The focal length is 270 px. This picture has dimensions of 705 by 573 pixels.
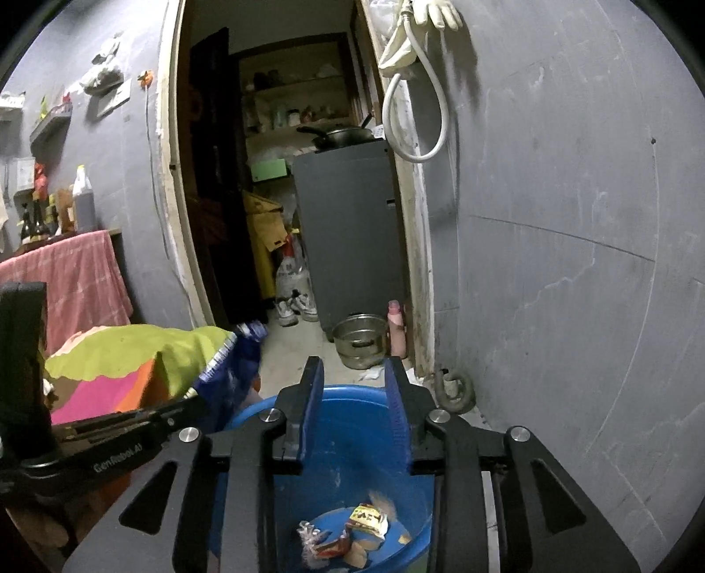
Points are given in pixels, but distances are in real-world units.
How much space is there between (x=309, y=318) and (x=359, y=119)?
1421mm

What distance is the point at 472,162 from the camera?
557 millimetres

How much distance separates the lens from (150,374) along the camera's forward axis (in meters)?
0.195

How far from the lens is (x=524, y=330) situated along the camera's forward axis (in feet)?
1.580

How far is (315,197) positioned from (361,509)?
1026mm

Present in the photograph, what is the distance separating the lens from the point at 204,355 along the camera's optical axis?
27.9cm

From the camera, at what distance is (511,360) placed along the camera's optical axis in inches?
21.23

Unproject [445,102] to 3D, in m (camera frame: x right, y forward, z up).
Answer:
(0.236, 0.518, 0.473)

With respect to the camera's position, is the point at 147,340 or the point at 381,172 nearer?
the point at 147,340

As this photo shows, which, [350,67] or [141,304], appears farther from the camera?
[350,67]

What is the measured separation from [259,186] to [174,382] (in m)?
1.797

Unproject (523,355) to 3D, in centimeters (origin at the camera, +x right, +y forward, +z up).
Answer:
(37.5, 48.8, -13.4)

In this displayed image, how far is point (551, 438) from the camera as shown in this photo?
0.372 meters

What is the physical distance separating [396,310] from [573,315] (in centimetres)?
71.9

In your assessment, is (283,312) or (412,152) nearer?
(412,152)

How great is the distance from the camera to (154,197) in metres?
0.638

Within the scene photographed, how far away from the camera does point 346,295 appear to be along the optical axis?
1.179m
